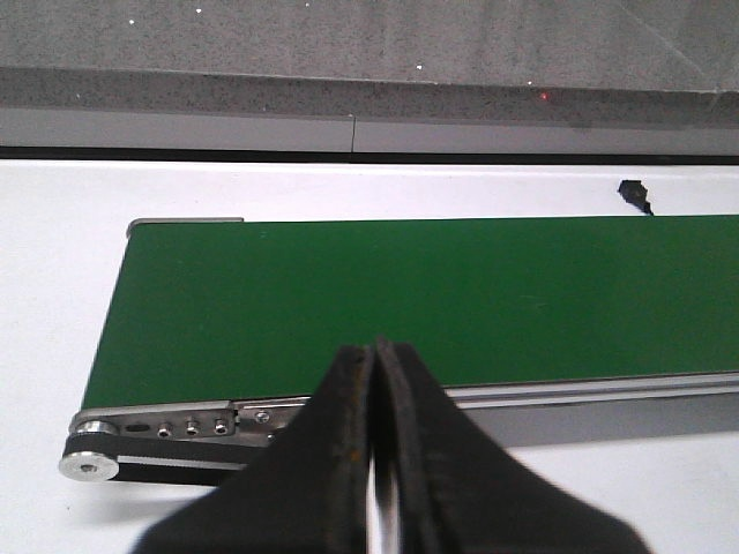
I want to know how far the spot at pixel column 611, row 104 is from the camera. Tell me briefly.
The spot at pixel column 611, row 104 has a depth from the camera of 22.9 in.
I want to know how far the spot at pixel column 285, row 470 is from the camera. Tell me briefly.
The spot at pixel column 285, row 470 has a depth from the camera of 2.8 in.
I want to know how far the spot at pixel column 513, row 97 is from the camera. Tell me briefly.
The spot at pixel column 513, row 97 has a depth from the camera of 22.3 in.
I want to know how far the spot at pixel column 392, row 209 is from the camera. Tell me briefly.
The spot at pixel column 392, row 209 has a depth from the camera of 21.7 in.
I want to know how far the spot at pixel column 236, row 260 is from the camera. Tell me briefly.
The spot at pixel column 236, row 260 has a depth from the camera of 15.1 in.
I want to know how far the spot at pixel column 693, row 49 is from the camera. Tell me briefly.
The spot at pixel column 693, row 49 has a depth from the camera of 26.4 in.
